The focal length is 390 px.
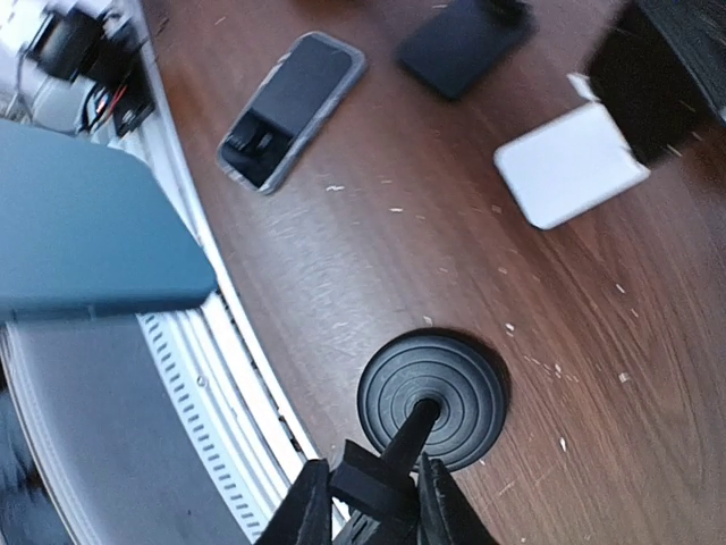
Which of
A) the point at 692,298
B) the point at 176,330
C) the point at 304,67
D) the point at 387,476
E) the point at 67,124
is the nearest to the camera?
the point at 387,476

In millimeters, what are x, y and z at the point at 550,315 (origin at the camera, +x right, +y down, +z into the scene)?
(132, 33, 257)

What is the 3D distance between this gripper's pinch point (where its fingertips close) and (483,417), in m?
0.18

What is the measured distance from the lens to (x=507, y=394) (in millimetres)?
262

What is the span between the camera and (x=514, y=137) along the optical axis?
0.880ft

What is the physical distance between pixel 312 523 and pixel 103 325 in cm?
42.9

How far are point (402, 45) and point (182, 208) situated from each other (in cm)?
25.7

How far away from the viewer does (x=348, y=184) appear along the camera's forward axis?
0.30m

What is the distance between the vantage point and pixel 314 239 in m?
0.31

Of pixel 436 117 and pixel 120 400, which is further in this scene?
pixel 120 400

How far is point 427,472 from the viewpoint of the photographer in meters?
0.08

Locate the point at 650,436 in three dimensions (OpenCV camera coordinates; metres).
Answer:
(0.222, 0.132, 0.227)

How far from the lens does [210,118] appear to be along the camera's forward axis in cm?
34.6

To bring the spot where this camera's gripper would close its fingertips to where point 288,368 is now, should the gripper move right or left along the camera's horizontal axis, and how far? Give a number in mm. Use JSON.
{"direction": "left", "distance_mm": 68}

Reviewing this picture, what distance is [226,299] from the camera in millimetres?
330

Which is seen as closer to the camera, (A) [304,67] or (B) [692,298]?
(B) [692,298]

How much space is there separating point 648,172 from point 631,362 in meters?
0.15

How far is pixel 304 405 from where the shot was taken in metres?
0.30

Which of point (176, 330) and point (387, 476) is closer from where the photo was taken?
point (387, 476)

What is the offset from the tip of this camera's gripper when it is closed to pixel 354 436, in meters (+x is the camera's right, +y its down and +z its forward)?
(-0.013, 0.080, 0.200)

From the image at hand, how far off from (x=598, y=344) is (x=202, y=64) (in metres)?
0.47

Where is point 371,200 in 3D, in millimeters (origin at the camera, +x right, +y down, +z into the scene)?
(2, -54, 297)

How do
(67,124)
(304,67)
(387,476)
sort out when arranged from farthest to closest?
(67,124) → (304,67) → (387,476)

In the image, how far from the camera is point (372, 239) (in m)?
0.29

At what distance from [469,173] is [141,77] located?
1.324ft

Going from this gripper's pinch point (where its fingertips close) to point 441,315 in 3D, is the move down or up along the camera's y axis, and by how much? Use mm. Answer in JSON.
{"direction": "up", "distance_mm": 21}

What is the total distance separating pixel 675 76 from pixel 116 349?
52.3cm
